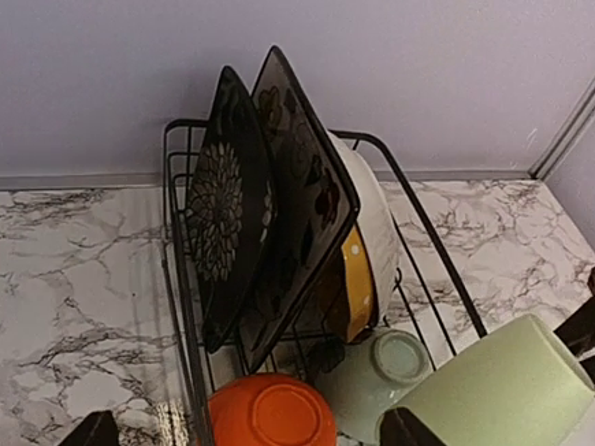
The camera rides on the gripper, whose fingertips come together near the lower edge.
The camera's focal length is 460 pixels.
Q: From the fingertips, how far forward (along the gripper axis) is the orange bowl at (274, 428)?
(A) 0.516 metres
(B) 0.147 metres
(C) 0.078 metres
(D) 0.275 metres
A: (B) 0.147 metres
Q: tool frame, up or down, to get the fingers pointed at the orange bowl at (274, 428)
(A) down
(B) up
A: (A) down
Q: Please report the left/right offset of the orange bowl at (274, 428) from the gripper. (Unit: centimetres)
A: Right by 1.9 centimetres
